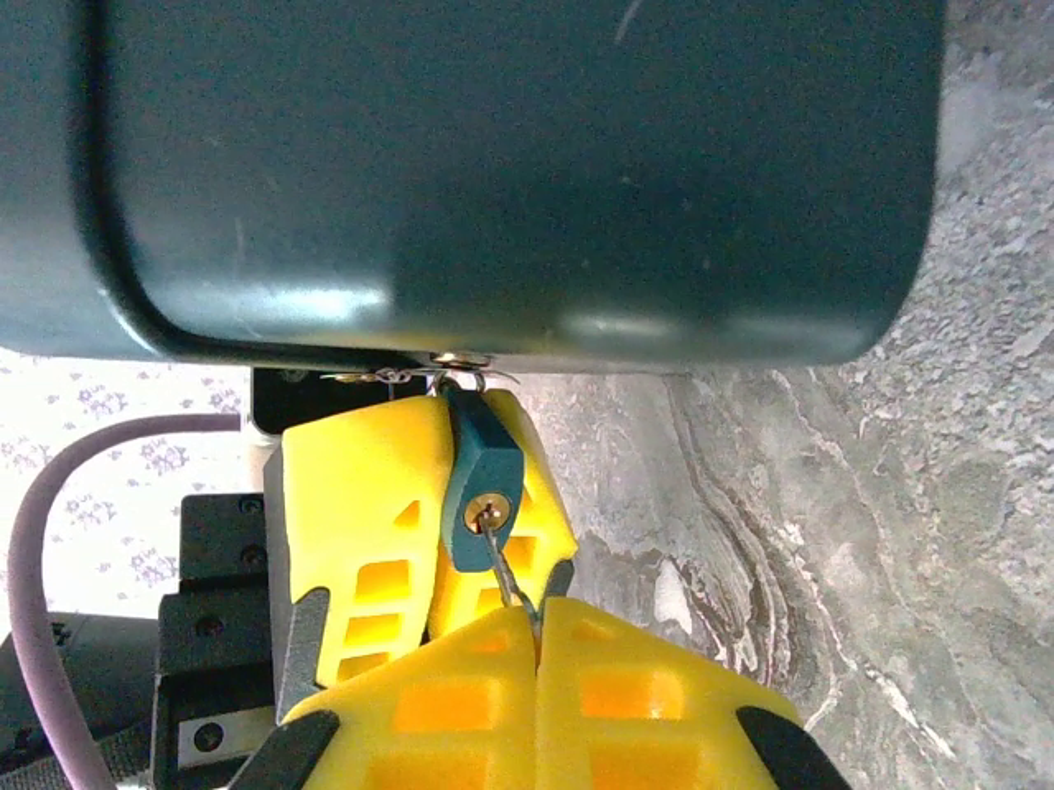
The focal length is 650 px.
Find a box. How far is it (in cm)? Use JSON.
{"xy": [494, 167], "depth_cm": 4.8}
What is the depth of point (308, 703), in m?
0.066
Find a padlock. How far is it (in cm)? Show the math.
Position in the image: (481, 478)
Edge pixels: (481, 572), (483, 397)
Apparent span = sqrt((483 - 481)**2 + (572 - 397)**2) = 175 px
Physical span ~ 3.0 cm
Depth = focal length * physical span / apparent span = 650 * 3.0 / 175 = 11.1 cm
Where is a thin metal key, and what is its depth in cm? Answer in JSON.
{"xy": [504, 571], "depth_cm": 10.1}
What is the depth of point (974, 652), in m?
0.088
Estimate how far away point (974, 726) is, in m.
0.088
